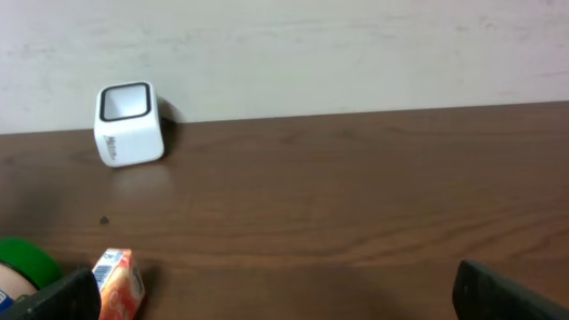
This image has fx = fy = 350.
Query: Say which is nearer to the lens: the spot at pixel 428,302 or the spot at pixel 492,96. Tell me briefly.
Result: The spot at pixel 428,302.
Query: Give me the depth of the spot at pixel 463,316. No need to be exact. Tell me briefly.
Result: Looks like 9 centimeters.
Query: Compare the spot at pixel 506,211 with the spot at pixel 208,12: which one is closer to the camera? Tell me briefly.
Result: Going with the spot at pixel 506,211.
